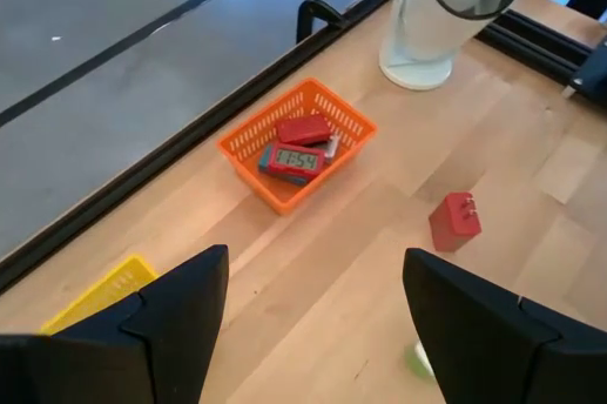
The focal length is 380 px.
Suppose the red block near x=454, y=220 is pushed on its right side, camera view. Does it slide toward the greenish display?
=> yes
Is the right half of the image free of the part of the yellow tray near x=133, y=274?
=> yes
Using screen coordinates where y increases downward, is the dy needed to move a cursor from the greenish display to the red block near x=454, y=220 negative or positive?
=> positive
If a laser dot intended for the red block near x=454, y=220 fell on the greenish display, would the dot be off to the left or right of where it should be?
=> left
